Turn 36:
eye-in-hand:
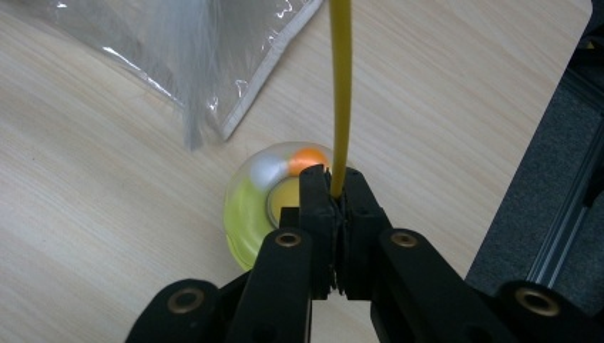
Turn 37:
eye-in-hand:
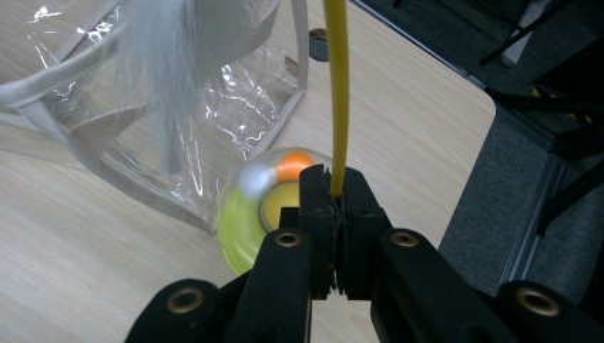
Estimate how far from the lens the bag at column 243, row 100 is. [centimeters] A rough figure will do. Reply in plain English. I'd estimate 36cm.
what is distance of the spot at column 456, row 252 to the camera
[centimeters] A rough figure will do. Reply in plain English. About 104cm from the camera.
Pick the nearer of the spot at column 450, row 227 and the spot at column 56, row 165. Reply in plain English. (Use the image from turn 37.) The spot at column 56, row 165, by the look of it.
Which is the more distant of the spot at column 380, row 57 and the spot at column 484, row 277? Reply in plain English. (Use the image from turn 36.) The farther one is the spot at column 484, row 277.
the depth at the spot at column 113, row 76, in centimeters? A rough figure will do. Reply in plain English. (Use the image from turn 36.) Somewhere near 25cm.
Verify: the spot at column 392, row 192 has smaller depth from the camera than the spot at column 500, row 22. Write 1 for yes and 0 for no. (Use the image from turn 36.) 1
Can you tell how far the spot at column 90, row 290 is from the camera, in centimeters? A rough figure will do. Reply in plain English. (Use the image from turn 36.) Estimated at 22cm.
